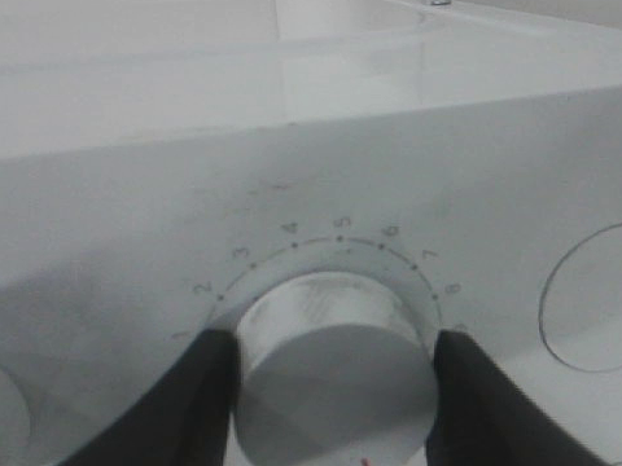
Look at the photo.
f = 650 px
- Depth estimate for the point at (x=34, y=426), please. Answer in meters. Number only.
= 0.123
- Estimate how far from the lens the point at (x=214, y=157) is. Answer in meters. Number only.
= 0.110
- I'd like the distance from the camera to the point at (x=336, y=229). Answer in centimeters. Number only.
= 11.9
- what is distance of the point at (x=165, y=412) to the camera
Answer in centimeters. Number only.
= 9.0
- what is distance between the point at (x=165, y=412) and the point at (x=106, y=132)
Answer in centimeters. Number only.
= 5.1
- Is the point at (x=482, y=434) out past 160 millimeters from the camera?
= Nope
